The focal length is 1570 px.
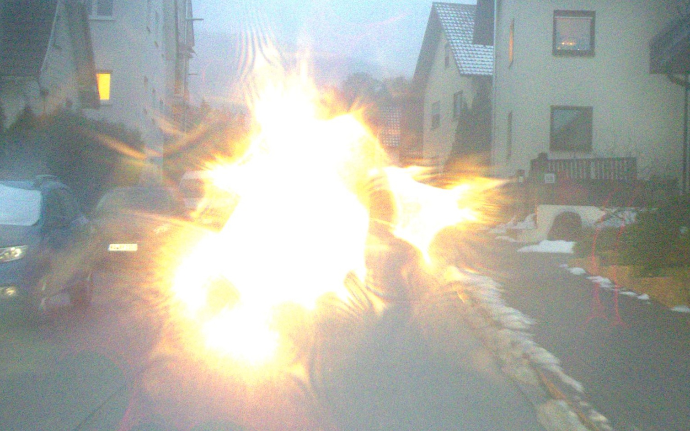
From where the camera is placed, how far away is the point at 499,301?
749 inches

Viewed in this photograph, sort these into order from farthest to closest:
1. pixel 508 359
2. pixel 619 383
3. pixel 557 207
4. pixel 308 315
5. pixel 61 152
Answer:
1. pixel 61 152
2. pixel 557 207
3. pixel 308 315
4. pixel 508 359
5. pixel 619 383

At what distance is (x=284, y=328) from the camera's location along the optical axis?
54.2ft

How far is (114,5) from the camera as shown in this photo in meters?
54.6

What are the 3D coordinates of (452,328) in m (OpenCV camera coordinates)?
(1.16, 1.21, 16.86)

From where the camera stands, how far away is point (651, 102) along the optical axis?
45079 millimetres

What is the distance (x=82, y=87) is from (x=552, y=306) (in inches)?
1174

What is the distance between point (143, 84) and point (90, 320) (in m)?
38.0

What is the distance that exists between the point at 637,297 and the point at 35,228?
780 centimetres

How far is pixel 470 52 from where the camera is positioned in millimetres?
74675

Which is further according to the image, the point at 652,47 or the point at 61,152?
the point at 652,47

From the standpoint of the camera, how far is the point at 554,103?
45149mm

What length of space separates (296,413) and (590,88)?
117 feet

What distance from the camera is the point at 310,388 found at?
12.0 meters

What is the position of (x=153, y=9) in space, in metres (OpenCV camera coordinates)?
(-6.65, -7.11, 54.54)

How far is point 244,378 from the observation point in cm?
1243

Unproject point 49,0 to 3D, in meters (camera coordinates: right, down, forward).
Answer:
(-8.08, -5.86, 43.01)

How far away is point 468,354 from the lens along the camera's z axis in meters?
14.2

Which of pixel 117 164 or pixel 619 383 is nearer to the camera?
pixel 619 383

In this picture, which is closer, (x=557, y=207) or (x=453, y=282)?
(x=453, y=282)

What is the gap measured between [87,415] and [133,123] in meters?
34.6

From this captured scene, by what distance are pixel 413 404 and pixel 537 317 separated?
6.11m

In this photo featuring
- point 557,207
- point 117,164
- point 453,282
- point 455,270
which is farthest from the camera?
point 117,164
